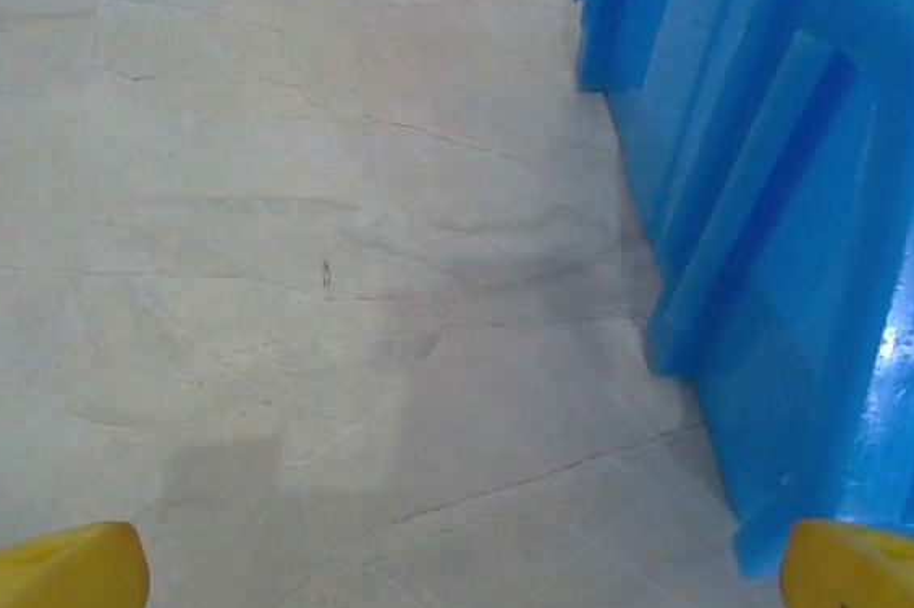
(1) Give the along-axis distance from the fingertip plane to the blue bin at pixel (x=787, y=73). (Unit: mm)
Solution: 39
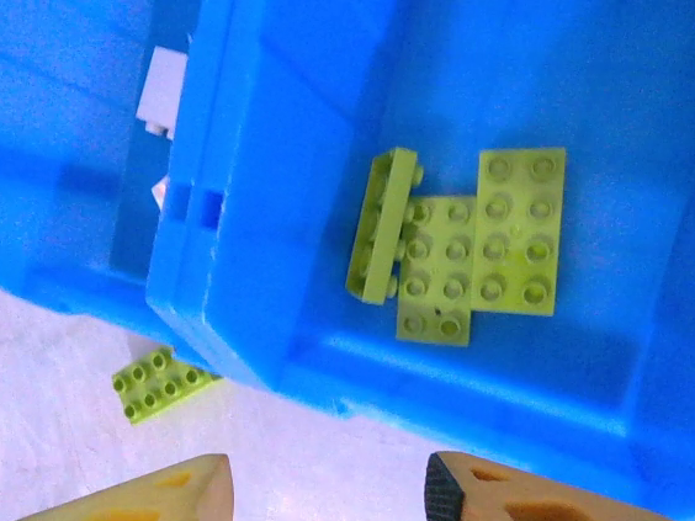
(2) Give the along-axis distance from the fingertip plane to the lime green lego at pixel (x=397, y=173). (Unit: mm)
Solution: 132
